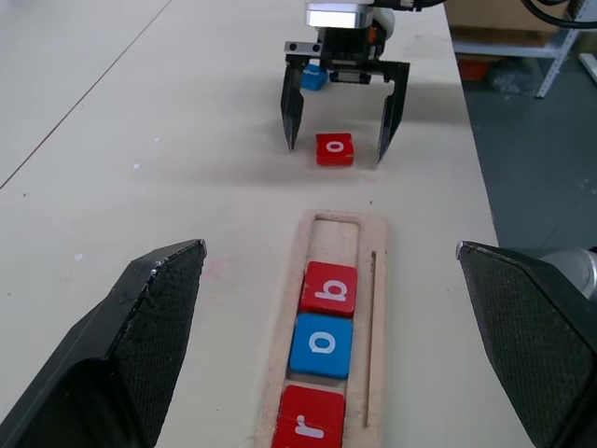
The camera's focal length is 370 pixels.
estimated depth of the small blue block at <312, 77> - 35.4 cm.
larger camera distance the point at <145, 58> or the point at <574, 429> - The point at <145, 58>.
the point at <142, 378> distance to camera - 6.6 cm.
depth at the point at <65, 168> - 29.4 cm.
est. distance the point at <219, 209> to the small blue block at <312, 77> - 17.4 cm.
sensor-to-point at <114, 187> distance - 28.0 cm.
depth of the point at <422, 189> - 27.6 cm.
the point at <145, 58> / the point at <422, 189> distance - 32.8 cm.
